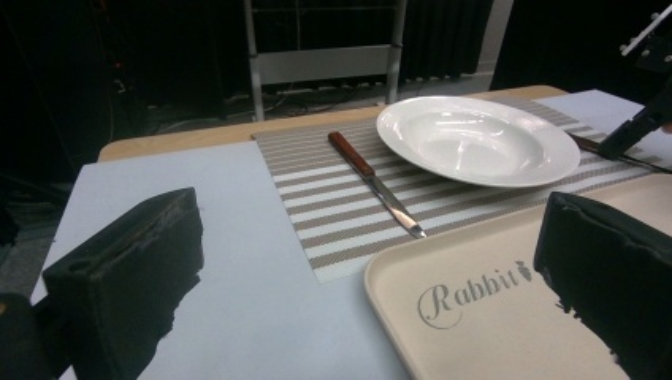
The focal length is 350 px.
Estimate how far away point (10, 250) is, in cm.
114.1
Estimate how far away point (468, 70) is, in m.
2.60
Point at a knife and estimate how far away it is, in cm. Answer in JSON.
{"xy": [365, 170], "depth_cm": 36.0}
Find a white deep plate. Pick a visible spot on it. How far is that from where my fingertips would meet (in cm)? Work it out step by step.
Where the fingertips would meet: at (365, 213), depth ≈ 11.4 cm
White deep plate: at (474, 140), depth ≈ 42.5 cm
Ahead = object depth - fingertip depth = 42.5 - 11.4 = 31.1 cm
Right of the fingertips ≈ 16.2 cm
Down from the fingertips ≈ -7.0 cm
Distance = √(ahead² + right² + down²) = √(31.1² + 16.2² + (-7.0)²) = 35.8 cm
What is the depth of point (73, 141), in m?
1.20
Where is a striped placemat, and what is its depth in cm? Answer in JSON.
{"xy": [346, 227], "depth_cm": 30.1}
